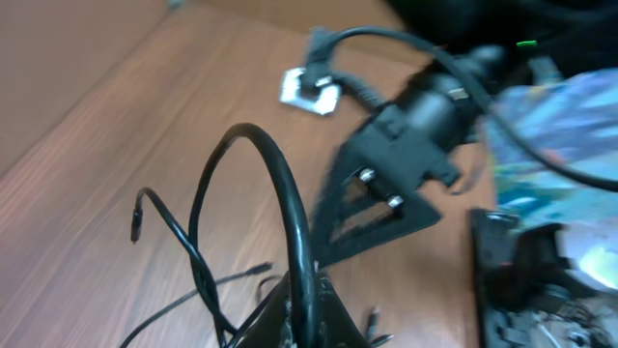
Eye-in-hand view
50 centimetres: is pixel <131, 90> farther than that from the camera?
yes

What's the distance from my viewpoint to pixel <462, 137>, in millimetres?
213 millimetres

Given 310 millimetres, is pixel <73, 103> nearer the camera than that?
no

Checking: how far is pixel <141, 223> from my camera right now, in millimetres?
460 millimetres

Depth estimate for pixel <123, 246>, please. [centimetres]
44.0 centimetres

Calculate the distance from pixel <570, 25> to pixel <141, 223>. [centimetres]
51.0 centimetres

